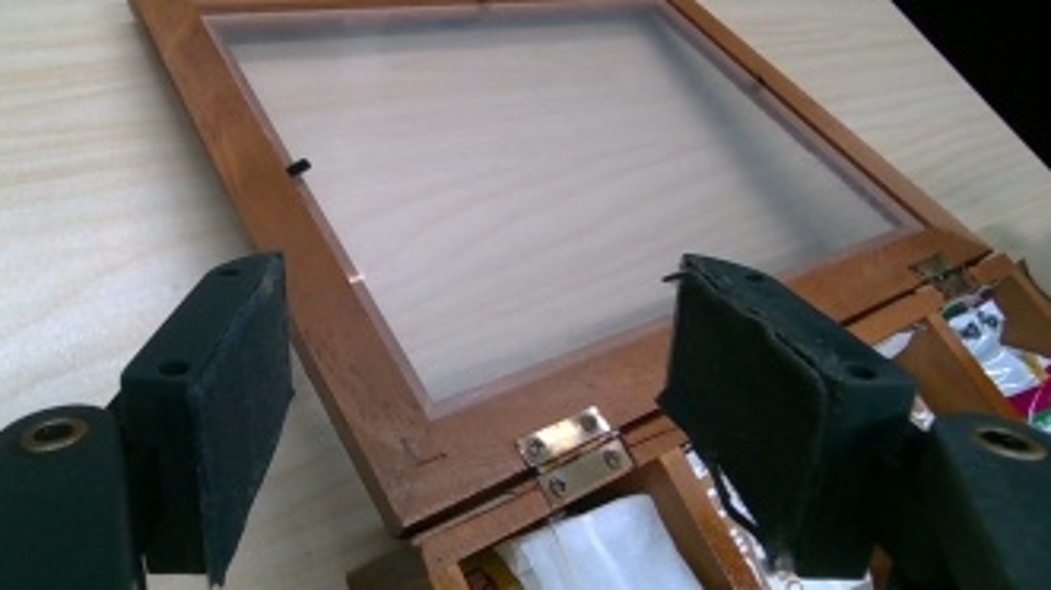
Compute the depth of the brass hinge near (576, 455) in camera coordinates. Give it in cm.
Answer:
The camera is 14.9 centimeters from the brass hinge near (576, 455).
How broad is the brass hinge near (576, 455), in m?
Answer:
About 0.015 meters, judging by the image.
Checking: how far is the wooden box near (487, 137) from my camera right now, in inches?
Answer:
Maybe 10.4 inches.
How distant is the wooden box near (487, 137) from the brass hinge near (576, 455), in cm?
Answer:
Looks like 14.7 centimeters.
